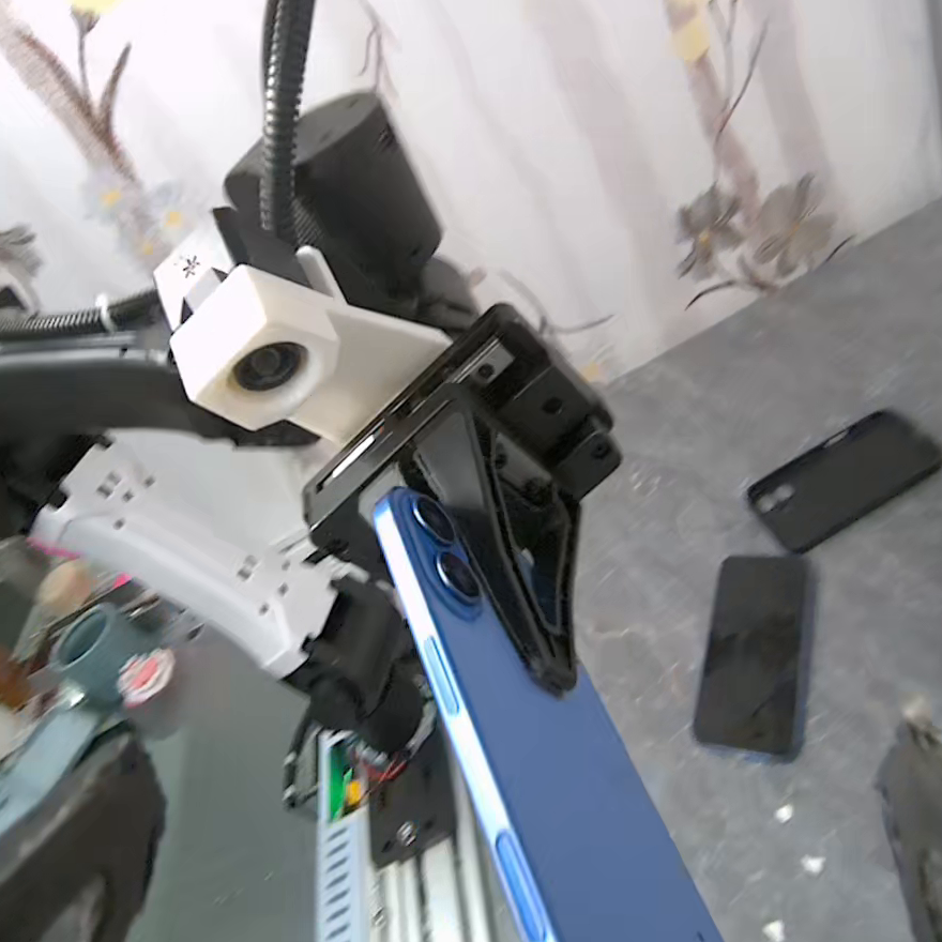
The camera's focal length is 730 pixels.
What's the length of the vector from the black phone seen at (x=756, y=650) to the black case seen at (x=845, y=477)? 165 mm.
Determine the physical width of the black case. 75 mm.
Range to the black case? 609 mm.
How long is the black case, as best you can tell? 151 mm.
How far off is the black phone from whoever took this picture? 533 mm.
